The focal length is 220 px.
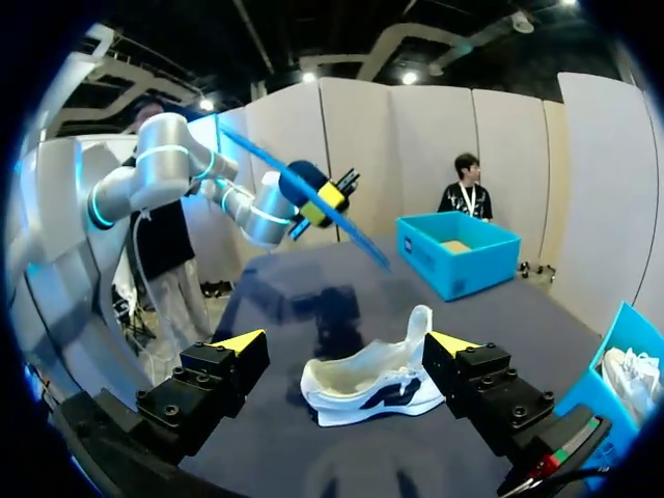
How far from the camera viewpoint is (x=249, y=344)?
84 mm

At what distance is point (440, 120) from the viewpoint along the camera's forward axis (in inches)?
62.42

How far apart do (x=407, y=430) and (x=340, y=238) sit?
162.3cm

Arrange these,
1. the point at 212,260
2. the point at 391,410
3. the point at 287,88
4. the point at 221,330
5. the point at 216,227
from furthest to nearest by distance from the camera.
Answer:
the point at 212,260 → the point at 216,227 → the point at 287,88 → the point at 221,330 → the point at 391,410

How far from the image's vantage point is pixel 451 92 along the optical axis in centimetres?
144.4

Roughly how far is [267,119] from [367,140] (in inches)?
35.35

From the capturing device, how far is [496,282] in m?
0.559

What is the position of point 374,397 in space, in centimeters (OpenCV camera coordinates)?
(3.9, 20.3, 26.1)

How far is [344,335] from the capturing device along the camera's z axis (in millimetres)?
482

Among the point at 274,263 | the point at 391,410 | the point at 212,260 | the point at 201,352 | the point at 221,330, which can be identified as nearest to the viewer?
the point at 201,352

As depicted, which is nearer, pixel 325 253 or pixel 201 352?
pixel 201 352

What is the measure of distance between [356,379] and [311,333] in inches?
7.99

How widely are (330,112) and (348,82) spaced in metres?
0.351

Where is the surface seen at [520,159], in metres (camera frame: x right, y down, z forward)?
(1.674, -0.923, 1.451)

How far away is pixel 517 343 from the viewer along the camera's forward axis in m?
0.347

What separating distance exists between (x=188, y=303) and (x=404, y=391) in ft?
4.164

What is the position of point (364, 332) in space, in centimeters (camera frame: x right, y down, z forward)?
(4.3, 18.0, 48.6)

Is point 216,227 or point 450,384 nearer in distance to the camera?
point 450,384

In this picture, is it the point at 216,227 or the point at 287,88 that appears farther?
the point at 216,227

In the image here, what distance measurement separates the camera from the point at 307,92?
1361 millimetres

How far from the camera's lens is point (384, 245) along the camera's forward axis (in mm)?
948

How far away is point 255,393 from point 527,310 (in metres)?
0.684

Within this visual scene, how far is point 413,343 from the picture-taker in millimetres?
301
